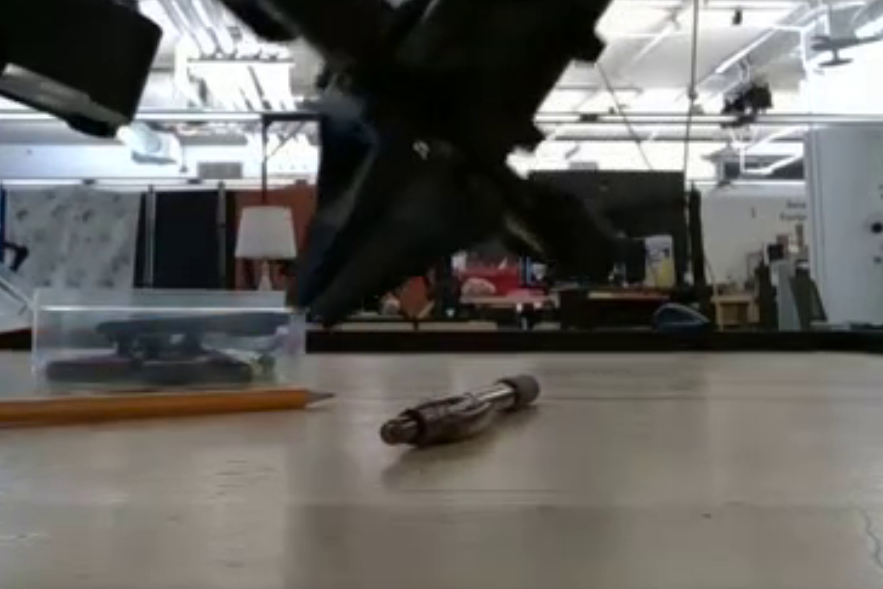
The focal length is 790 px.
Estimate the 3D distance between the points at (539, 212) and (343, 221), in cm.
9.6
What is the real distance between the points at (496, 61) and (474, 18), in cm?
1.7
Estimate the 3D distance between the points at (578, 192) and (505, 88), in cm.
5.7
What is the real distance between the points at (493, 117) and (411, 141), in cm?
3.7
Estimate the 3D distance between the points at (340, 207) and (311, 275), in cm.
2.6
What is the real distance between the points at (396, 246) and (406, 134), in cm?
4.7
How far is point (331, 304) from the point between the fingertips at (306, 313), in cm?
1.0
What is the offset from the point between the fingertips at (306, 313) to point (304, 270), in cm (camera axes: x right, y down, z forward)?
0.0, -1.6, -0.6
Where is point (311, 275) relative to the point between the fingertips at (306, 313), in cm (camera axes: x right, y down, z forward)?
0.3, -1.5, -1.2
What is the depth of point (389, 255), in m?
0.285
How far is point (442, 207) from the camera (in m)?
0.284
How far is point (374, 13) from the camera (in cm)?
24.2
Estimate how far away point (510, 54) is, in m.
0.272
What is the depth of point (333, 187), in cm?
28.7
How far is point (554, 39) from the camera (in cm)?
27.8
